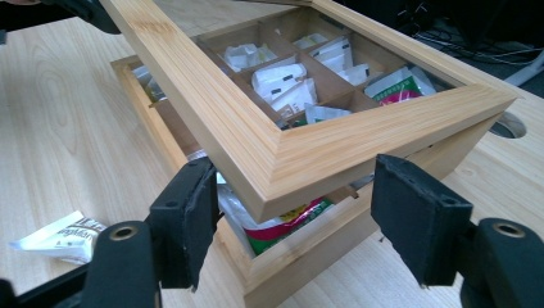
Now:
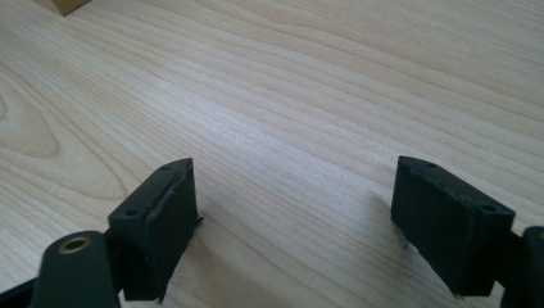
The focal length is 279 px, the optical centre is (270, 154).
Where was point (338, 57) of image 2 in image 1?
out of view
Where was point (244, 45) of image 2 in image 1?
out of view
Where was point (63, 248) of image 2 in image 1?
on the gripper
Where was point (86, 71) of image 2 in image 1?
out of view
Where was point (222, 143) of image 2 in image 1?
out of view
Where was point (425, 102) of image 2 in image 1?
out of view
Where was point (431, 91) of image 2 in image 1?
out of view
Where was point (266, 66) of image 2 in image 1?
out of view
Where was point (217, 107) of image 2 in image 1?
out of view
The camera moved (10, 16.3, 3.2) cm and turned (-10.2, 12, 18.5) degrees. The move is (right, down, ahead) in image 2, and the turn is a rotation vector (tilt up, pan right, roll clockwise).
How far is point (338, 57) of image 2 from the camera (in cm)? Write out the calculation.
Match in image 1: out of view, so can't triangulate
Estimated depth ≈ 14.5 cm
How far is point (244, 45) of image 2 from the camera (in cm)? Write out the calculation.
Match in image 1: out of view, so can't triangulate
Estimated depth ≈ 14.9 cm
